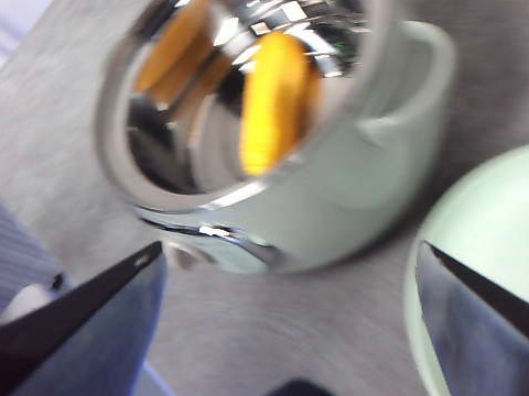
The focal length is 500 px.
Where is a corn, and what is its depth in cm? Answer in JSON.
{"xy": [271, 105], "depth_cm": 36.9}
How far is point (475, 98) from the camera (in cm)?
38.4
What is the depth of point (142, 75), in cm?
39.6
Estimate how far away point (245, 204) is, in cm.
27.4
